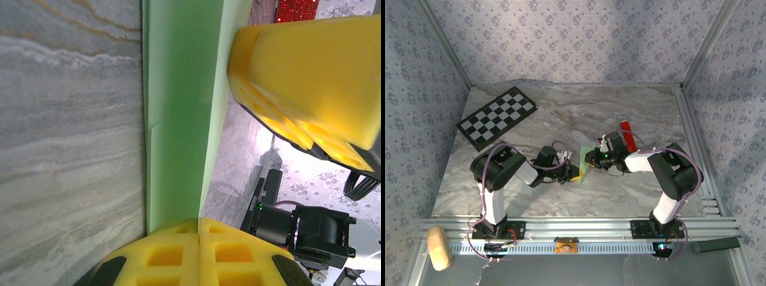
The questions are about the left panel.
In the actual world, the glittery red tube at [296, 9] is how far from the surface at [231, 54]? 20.4 centimeters
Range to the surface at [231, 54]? 7.3 centimeters
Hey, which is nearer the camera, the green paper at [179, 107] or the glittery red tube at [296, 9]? the green paper
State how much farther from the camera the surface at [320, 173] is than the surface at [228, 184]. 44.0 centimeters
